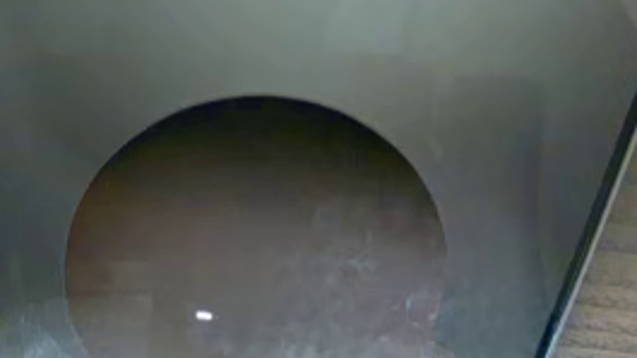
What's the distance to pixel x=195, y=272 from the camera position? [m] Format: JSON Answer: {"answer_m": 0.100}
I'd like the distance from the camera to pixel x=186, y=142. [m] Format: JSON Answer: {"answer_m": 0.094}
Estimate how far from the lens the phone at x=248, y=231 is. [m] Format: JSON Answer: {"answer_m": 0.099}
Give me the depth of pixel x=186, y=130. [m] Format: JSON Answer: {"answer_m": 0.093}
What's the distance to pixel x=344, y=311 from the camera position? [m] Format: JSON Answer: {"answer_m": 0.104}
Depth reading at pixel x=477, y=49? [m] Format: JSON Answer: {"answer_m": 0.096}
